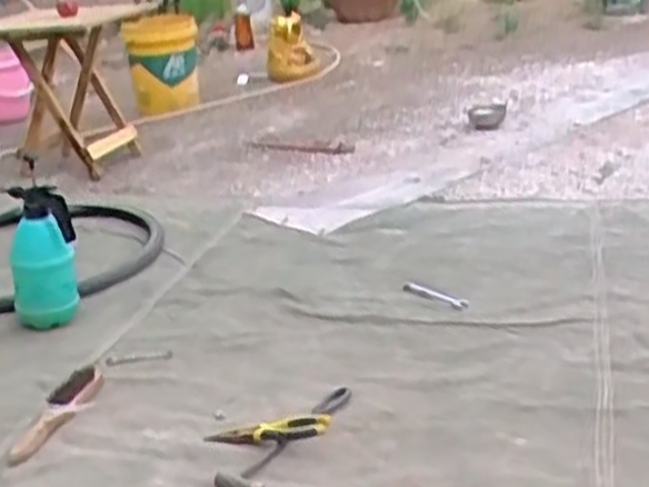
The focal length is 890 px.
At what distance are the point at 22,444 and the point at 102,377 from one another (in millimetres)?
222

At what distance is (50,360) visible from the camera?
162.5 cm

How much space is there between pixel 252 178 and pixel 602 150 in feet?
3.32

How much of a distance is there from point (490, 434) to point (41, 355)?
841 mm

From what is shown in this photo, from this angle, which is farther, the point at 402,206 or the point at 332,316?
the point at 402,206

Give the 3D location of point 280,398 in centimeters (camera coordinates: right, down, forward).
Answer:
(-7.3, 25.8, 148.2)

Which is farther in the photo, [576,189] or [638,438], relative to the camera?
[576,189]

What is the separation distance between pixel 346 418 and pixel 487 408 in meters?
0.22

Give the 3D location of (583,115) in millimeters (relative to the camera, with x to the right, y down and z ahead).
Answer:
(793, -393, 2766)

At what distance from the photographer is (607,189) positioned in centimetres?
214.2

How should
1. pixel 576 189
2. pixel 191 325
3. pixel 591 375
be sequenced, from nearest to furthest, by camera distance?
1. pixel 591 375
2. pixel 191 325
3. pixel 576 189

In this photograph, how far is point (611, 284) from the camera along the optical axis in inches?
66.59

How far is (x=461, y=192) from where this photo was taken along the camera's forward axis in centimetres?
244.4

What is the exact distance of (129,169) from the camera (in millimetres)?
2743

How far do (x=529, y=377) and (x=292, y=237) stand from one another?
84.4 centimetres

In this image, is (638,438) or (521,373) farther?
(521,373)

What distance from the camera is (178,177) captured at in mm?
2723

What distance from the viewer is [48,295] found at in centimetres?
173.4

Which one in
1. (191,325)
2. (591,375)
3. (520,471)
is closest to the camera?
(520,471)

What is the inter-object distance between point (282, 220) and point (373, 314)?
696mm

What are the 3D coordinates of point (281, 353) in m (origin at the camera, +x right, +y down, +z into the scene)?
(-0.077, 0.198, 1.608)

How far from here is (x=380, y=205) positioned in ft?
7.90

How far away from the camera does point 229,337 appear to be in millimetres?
1648
